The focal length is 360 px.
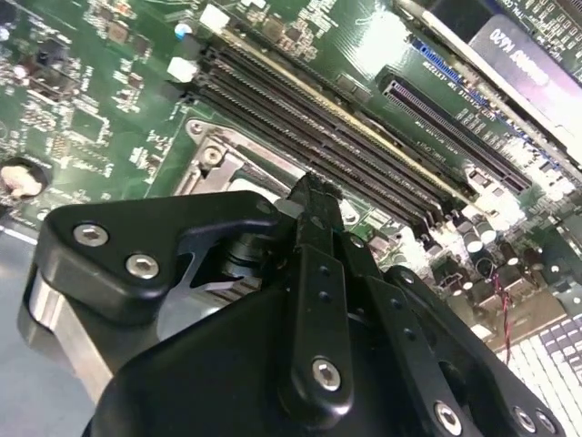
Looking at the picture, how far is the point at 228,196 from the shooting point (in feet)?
0.350

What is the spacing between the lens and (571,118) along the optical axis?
89 mm

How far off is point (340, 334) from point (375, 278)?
0.037m

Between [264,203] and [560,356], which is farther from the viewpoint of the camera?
[560,356]

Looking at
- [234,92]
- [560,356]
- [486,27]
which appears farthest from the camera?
[560,356]

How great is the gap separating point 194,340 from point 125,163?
148 mm

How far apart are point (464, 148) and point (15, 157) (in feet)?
0.736

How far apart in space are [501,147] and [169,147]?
16.1 centimetres

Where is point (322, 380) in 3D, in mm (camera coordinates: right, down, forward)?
(6, 28, 62)

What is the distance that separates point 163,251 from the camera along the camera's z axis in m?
0.076

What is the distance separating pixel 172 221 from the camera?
8.5 cm

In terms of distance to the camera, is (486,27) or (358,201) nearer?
(486,27)

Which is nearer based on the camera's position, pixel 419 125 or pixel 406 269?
pixel 406 269

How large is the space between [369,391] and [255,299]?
0.030 meters

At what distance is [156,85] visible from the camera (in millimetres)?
160

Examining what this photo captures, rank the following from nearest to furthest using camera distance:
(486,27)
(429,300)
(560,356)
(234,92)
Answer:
(486,27), (429,300), (234,92), (560,356)

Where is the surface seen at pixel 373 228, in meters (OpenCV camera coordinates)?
(0.048, 0.006, 0.205)

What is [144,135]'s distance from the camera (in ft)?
0.577

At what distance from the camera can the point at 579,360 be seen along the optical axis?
17.7 centimetres

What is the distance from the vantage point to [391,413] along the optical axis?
6.8 centimetres

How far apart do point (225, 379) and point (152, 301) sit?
0.79 inches

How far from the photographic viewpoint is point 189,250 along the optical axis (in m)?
0.089

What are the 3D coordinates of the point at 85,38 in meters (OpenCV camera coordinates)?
(-0.085, -0.074, 0.149)
